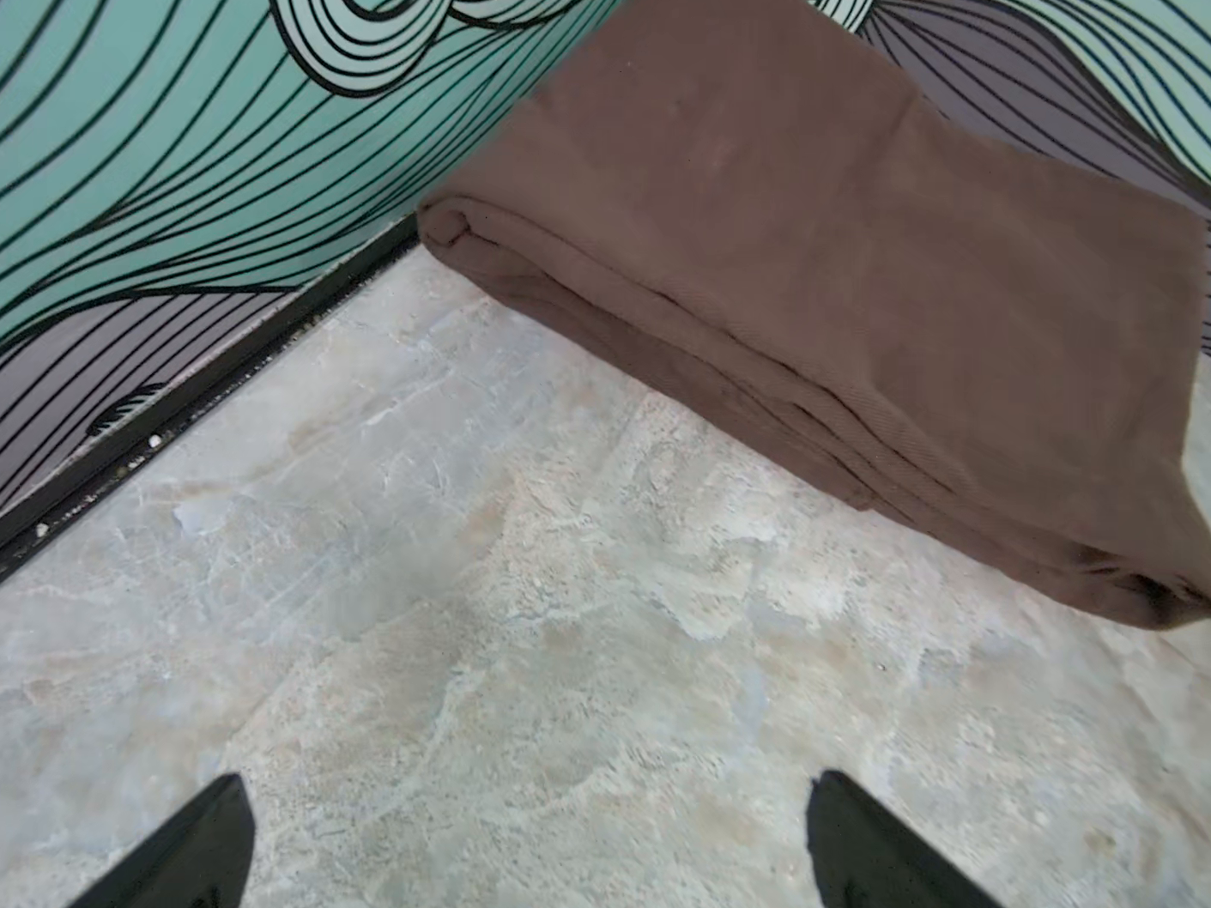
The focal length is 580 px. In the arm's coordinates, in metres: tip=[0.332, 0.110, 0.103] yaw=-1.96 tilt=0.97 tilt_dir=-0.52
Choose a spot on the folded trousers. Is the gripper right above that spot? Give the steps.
Folded trousers: at (832, 247)
Going straight down, the gripper lands at: (467, 798)
Offset right in the picture ≈ 0.161 m
Offset up in the picture ≈ 0.214 m
Picture right, in the arm's axes = (cos(yaw), sin(yaw)) = (cos(-1.96), sin(-1.96)) = (-0.379, -0.925)
Picture up, in the arm's axes = (-sin(yaw), cos(yaw)) = (0.925, -0.379)
Move = offset right × picture right + offset up × picture up = 0.161 × (-0.379, -0.925) + 0.214 × (0.925, -0.379) = (0.137, -0.230) m
New position = tip + move = (0.332, 0.110) + (0.137, -0.230) = (0.469, -0.120) m
Distance to move = √(0.137² + (-0.230)²) = 0.268 m
Lined up (within 0.02 m)? 0.268 ≥ 0.02, so no
